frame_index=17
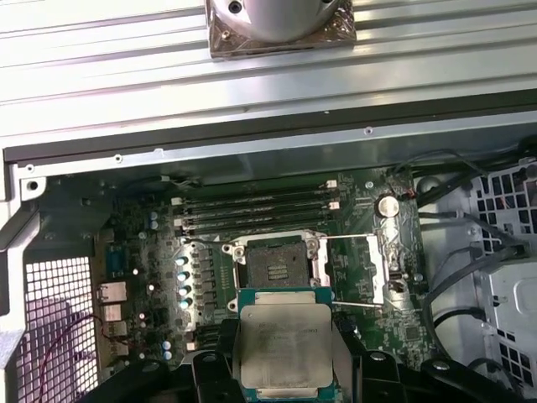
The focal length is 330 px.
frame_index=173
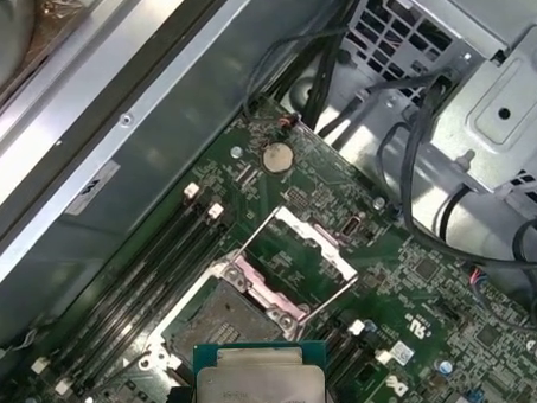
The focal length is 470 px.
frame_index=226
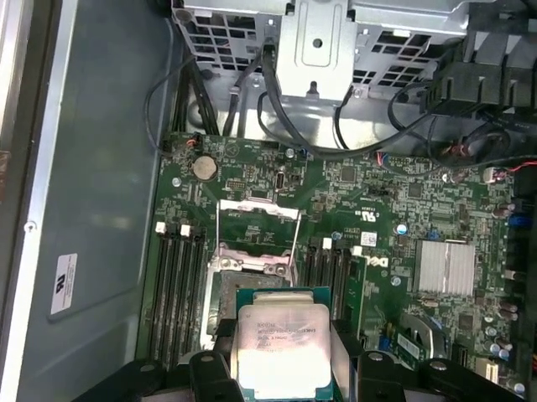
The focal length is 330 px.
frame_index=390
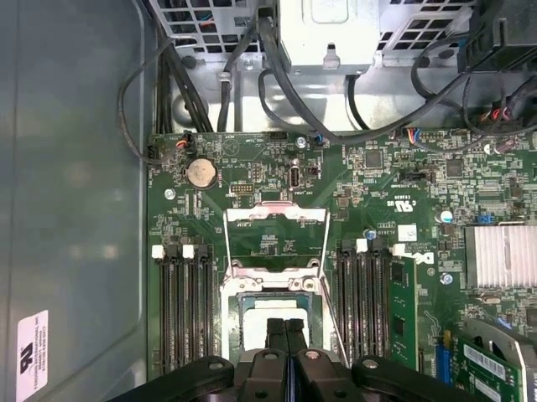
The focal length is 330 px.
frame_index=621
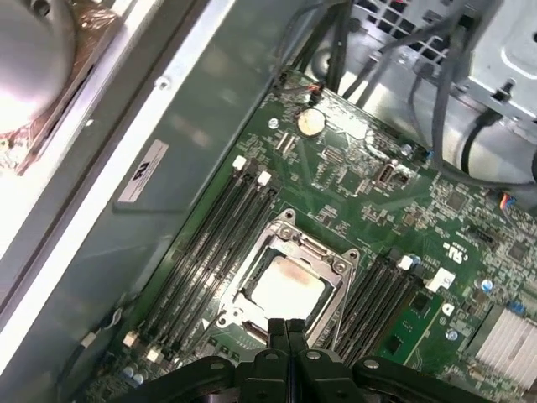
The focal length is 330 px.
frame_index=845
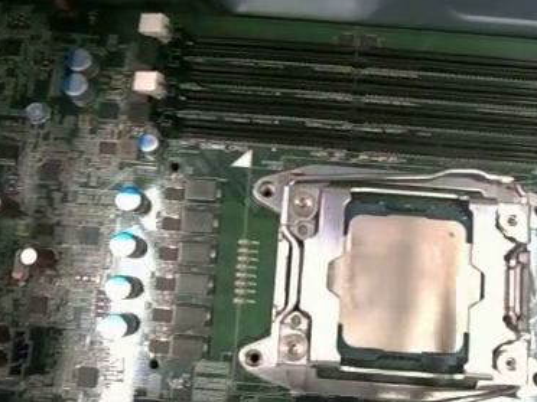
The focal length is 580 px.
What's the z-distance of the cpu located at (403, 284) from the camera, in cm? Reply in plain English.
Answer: Looking through the camera, the cpu located at (403, 284) is about 18.2 centimeters away.
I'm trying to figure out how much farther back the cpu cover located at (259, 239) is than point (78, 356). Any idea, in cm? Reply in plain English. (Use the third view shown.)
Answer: The extra depth of the cpu cover located at (259, 239) over point (78, 356) is 8.6 centimeters.
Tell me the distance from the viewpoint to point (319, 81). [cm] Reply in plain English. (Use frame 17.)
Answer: Point (319, 81) appears at a camera distance of 36.2 centimeters.
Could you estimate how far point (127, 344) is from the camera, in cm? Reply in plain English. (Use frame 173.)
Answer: In camera coordinates, point (127, 344) has a depth of 29.9 centimeters.
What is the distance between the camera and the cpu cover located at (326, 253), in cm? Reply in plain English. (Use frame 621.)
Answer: The estimated depth of the cpu cover located at (326, 253) from the camera is 24.1 centimeters.
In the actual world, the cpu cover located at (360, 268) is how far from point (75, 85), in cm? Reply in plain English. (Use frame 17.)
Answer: The Euclidean distance from the cpu cover located at (360, 268) to point (75, 85) measures 36.2 centimeters.
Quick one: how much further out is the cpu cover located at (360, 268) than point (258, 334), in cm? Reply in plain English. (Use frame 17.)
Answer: Depth-wise, the cpu cover located at (360, 268) exceeds point (258, 334) by 16.6 centimeters.
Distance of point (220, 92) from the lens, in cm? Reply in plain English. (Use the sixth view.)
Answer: Point (220, 92) is at a depth of 19.9 centimeters.
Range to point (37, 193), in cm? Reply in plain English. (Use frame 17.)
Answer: Measured from the camera, point (37, 193) is 18.5 centimeters away.
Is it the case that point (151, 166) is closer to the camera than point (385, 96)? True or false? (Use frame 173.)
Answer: true
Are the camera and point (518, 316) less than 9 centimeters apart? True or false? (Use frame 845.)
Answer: false
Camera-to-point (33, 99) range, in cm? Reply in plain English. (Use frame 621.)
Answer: The depth of point (33, 99) is 25.6 centimeters.
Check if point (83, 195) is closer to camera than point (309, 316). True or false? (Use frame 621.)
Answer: true
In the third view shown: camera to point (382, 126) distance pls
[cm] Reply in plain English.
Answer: From the lens, point (382, 126) is about 30.1 centimeters away.
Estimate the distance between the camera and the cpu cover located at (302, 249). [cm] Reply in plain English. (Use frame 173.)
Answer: Measured from the camera, the cpu cover located at (302, 249) is 31.3 centimeters away.
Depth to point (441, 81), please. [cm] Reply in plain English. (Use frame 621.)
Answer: Along the camera's viewing axis, point (441, 81) is 18.5 centimeters out.
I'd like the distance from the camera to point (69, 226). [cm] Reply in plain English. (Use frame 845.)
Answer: Point (69, 226) appears at a camera distance of 19.5 centimeters.
